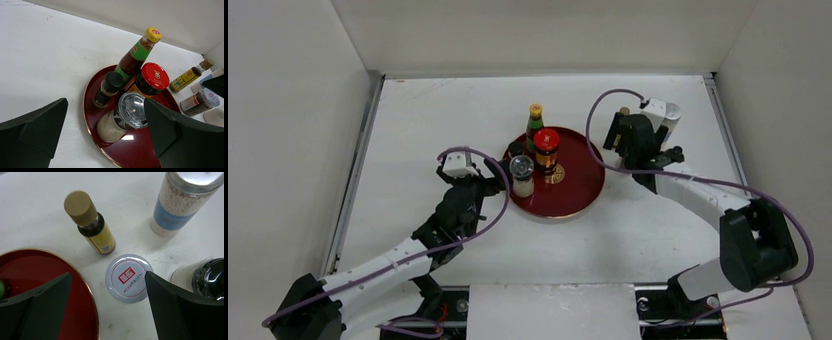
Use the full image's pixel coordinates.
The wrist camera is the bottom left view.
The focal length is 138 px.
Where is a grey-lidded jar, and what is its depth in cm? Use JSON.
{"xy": [128, 282], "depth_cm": 17.0}
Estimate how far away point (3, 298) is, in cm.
27.2
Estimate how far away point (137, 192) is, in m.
0.295
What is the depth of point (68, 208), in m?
0.136
